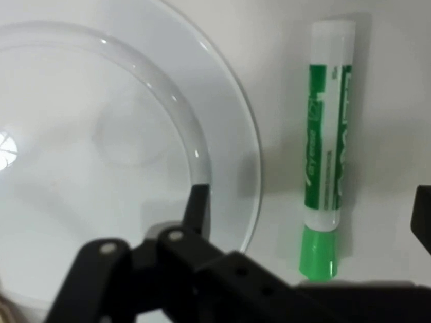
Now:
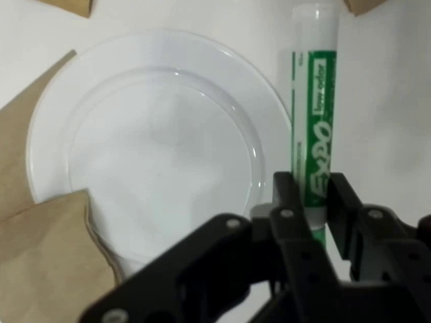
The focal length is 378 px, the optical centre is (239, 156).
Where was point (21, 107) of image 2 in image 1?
out of view
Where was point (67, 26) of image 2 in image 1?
out of view
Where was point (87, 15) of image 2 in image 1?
out of view
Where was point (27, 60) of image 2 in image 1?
out of view
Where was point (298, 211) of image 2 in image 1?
on the gripper
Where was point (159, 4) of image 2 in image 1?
out of view
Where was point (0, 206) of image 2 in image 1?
out of view
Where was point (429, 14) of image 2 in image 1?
out of view
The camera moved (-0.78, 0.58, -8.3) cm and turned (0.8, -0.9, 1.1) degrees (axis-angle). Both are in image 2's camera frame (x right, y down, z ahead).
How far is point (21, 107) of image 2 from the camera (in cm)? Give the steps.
In image 1: out of view, so can't triangulate
Estimated depth: about 25.2 cm
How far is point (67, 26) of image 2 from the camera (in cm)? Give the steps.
In image 1: out of view, so can't triangulate
Estimated depth: about 24.1 cm
